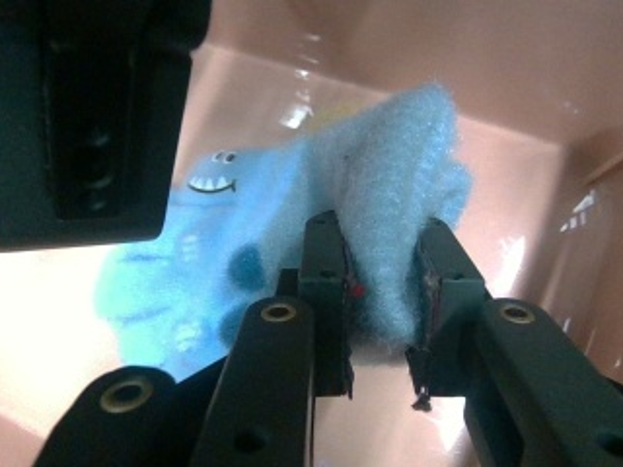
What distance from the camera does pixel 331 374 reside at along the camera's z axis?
8.0 cm

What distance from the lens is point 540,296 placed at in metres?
0.14

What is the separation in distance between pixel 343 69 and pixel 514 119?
68 mm

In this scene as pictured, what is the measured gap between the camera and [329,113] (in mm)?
169

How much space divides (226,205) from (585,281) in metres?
0.12

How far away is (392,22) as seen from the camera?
13.7 cm

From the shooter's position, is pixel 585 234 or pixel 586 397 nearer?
pixel 586 397

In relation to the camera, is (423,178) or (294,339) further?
(423,178)

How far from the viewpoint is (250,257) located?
0.387 ft

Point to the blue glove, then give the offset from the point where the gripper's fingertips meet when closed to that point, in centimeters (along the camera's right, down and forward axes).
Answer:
(376, 185), offset (-0.1, -1.8, -1.8)

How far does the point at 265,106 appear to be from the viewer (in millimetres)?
175

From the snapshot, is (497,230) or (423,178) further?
(497,230)

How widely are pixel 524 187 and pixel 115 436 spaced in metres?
0.15

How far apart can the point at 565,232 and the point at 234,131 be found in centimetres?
13.1

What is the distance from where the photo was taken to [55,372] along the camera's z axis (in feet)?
0.56

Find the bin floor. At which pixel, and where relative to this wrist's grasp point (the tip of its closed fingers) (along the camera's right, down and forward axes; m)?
[36, 331], offset (-0.127, 0.032, 0.063)

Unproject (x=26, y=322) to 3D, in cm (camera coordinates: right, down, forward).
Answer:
(-11.7, 3.6, 17.8)

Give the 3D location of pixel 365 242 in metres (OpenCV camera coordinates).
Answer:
(0.012, 0.002, 0.093)

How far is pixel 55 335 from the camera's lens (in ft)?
0.57
